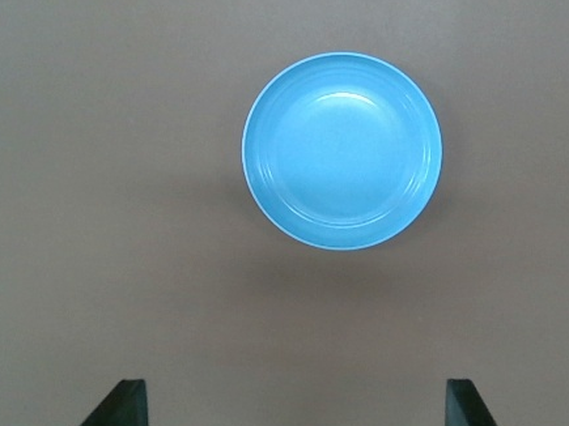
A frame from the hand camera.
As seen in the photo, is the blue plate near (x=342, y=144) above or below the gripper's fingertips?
above
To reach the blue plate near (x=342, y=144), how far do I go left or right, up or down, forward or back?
22mm right, 87mm up, 360mm forward
